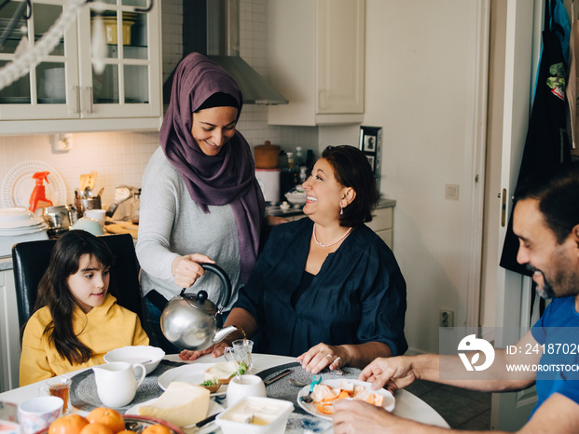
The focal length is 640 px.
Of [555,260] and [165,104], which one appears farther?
[165,104]

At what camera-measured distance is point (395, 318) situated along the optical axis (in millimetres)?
1874

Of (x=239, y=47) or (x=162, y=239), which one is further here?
(x=239, y=47)

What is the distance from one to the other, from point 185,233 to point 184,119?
37 cm

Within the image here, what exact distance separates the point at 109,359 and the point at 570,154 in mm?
2024

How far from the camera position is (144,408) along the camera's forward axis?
1.30m

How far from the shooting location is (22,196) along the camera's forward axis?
2.96 meters

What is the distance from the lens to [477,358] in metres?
1.63

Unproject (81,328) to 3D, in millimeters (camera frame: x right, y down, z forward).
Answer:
(-626, 336, 1926)

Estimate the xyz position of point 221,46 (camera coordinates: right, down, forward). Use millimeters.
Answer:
(-371, -934, 3486)

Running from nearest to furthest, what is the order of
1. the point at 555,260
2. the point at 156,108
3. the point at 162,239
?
the point at 555,260, the point at 162,239, the point at 156,108

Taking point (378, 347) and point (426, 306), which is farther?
point (426, 306)

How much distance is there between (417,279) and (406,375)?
223cm

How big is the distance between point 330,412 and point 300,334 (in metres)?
0.61

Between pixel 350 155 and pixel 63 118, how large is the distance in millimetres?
1346

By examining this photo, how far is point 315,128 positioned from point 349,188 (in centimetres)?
227

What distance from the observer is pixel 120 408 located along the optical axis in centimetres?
140

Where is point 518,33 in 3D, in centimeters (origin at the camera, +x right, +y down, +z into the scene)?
(88, -70, 244)

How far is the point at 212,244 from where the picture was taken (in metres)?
2.14

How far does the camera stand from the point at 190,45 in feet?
11.0

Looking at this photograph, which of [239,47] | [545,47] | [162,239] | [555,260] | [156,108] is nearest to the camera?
[555,260]

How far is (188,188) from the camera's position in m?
2.07

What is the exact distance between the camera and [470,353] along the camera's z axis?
1.72 m
